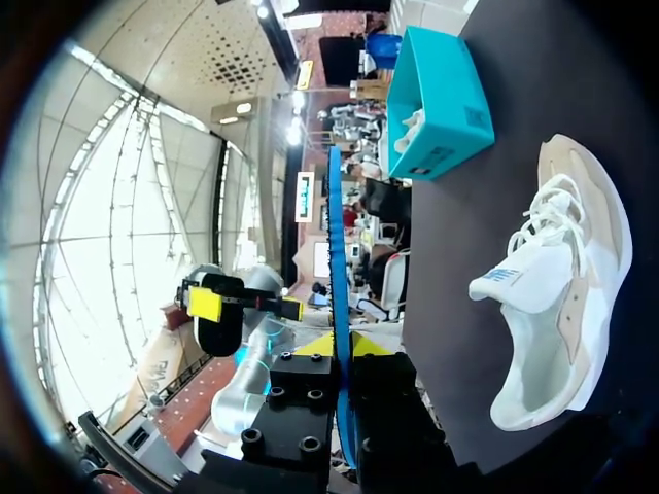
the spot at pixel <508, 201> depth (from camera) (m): 0.27
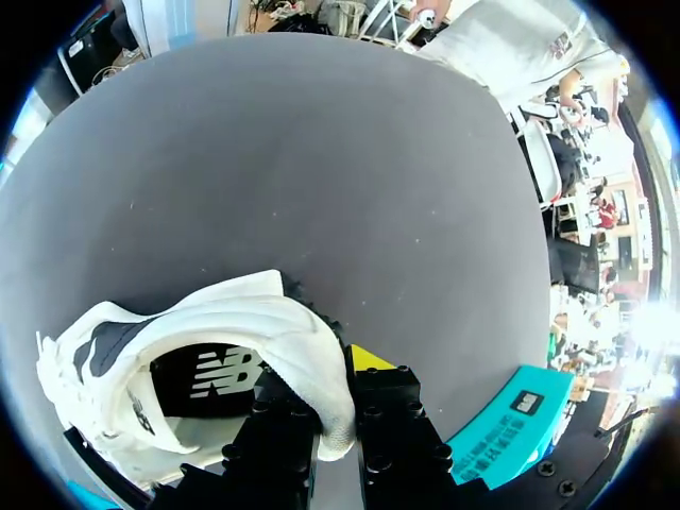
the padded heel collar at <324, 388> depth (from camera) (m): 0.08
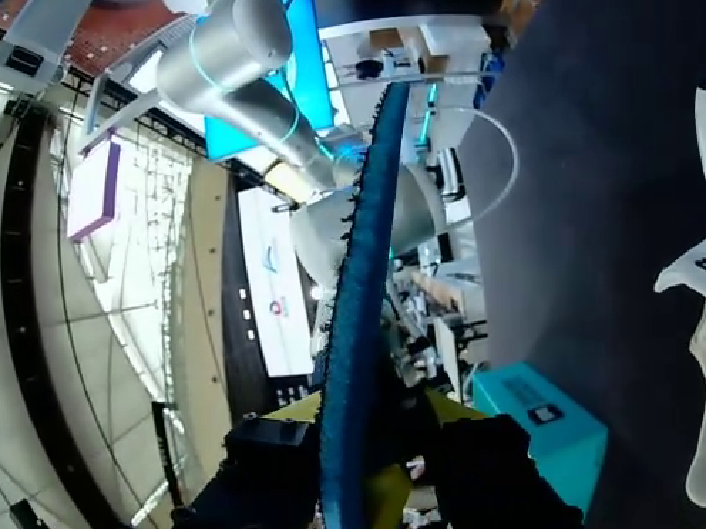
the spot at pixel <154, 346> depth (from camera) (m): 4.54
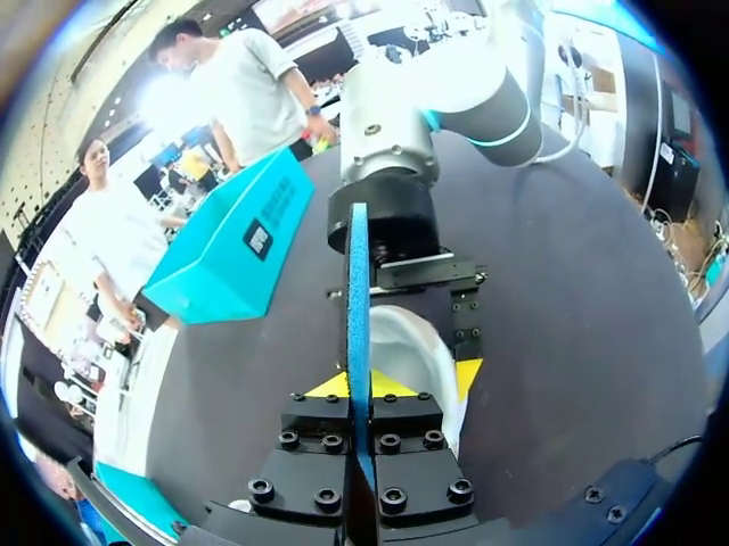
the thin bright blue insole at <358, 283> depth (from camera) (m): 0.09
